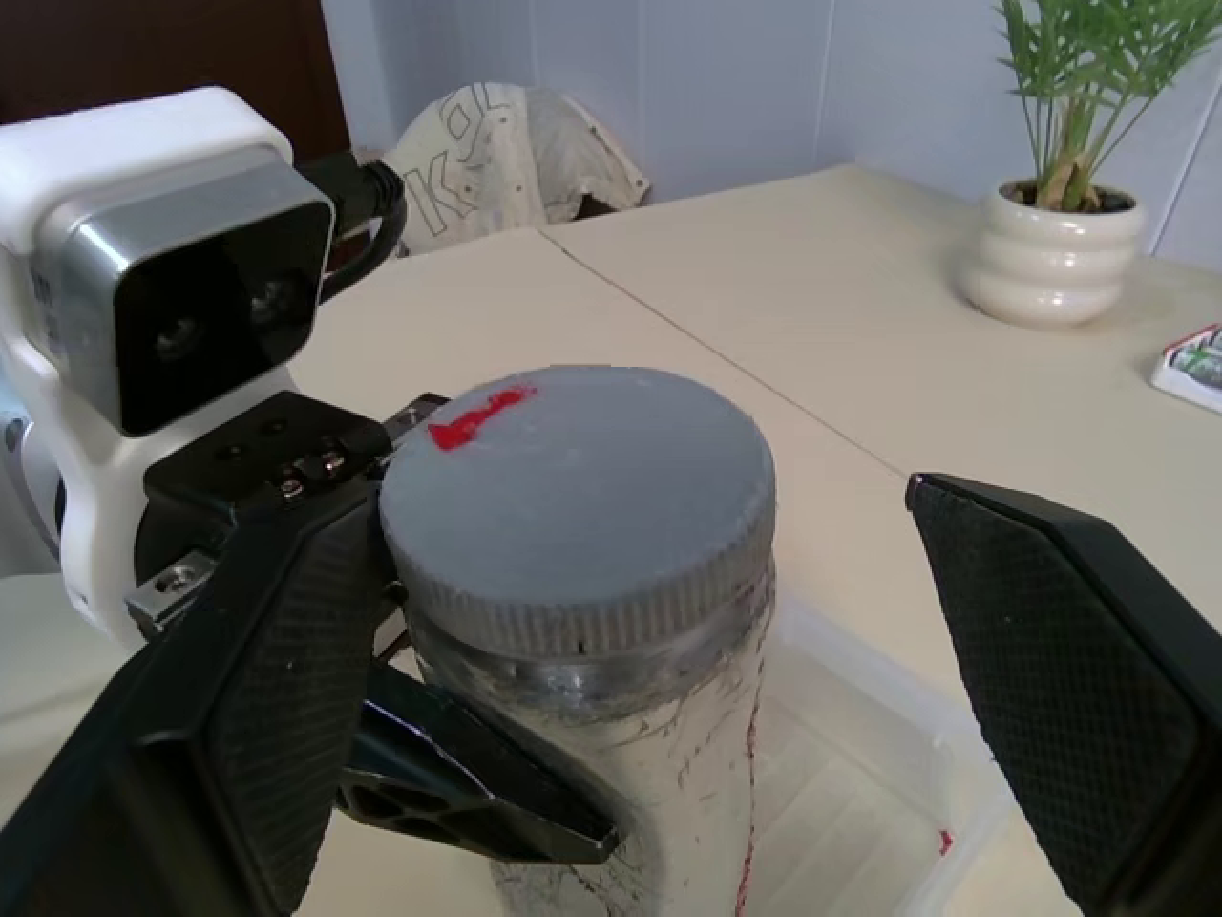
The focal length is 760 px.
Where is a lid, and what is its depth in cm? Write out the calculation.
Location: (571, 505)
Opposite edges: (382, 513), (774, 513)
Apparent size = 774 - 382 = 392 px
Real size ≈ 4.7 cm
Distance = focal length × real size / apparent size = 760 × 4.7 / 392 = 9.1 cm
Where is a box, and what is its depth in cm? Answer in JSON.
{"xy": [860, 774], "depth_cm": 24.5}
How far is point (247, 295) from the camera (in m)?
0.119
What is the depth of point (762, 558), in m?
0.093
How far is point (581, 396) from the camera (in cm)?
10.9
